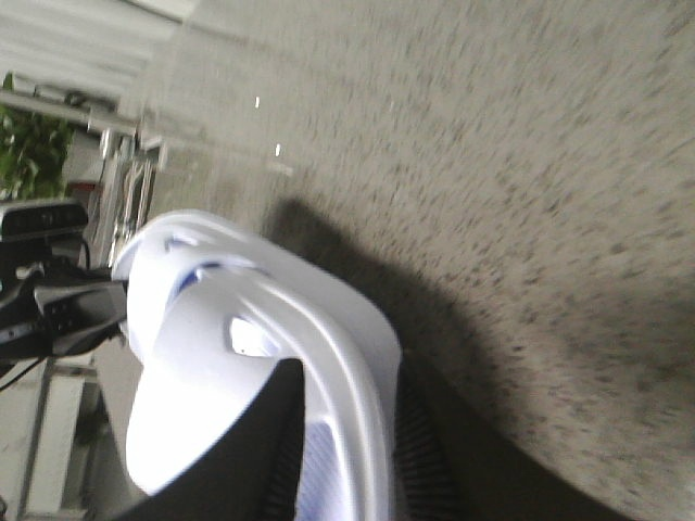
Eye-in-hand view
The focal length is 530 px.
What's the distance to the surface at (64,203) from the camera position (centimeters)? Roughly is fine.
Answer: 42 cm
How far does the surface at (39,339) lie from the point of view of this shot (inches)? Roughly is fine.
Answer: 14 in
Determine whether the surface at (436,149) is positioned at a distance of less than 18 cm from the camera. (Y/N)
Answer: N
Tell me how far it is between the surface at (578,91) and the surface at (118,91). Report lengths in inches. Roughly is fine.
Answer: 58 in
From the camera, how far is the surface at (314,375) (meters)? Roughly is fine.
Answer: 0.16 m
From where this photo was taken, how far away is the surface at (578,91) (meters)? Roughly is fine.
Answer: 0.18 m
